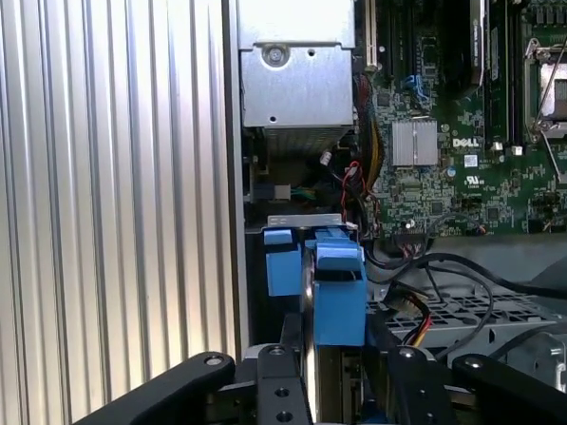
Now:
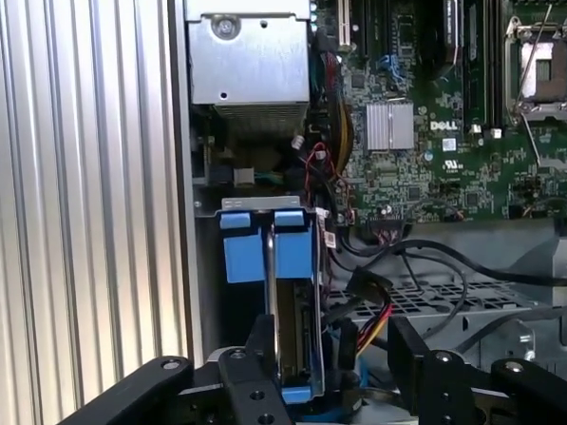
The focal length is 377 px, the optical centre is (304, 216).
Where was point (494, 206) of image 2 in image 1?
[514, 221]
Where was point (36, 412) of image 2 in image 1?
[66, 419]
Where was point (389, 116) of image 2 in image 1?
[414, 133]
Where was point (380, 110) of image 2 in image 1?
[405, 128]
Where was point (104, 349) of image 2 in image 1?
[133, 358]
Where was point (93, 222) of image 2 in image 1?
[125, 234]
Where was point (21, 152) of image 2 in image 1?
[57, 166]
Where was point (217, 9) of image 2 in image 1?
[269, 39]
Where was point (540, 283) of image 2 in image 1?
[563, 297]
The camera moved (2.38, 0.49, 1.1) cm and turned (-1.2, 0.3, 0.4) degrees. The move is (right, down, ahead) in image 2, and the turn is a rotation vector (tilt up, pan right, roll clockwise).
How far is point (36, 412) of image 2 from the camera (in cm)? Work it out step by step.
Same point in image 1: (66, 419)
Lens distortion: small
Without the rotation = (66, 419) rotated by (1.2, -0.3, -0.4) degrees = (67, 411)
Shift in x = 67 − 36 = 31 px
Pixels from centre = 67 − 304 = -237 px
Depth = (focal length × move right − pixels from centre × move ahead) / shift = (377 × 2.38 − (-237) × 1.1) / 31 = (897.26 − (-260.7)) / 31 = 1157.96 / 31 = 37.4 cm
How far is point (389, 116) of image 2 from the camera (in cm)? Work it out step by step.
Same point in image 1: (414, 133)
Lens distortion: small
Without the rotation = (414, 133) rotated by (1.2, -0.3, -0.4) degrees = (412, 124)
Shift in x = 412 − 389 = 23 px
Pixels from centre = 412 − 304 = 108 px
Depth = (focal length × move right − pixels from centre × move ahead) / shift = (377 × 2.38 − 108 × 1.1) / 23 = (897.26 − 118.8) / 23 = 778.46 / 23 = 33.8 cm
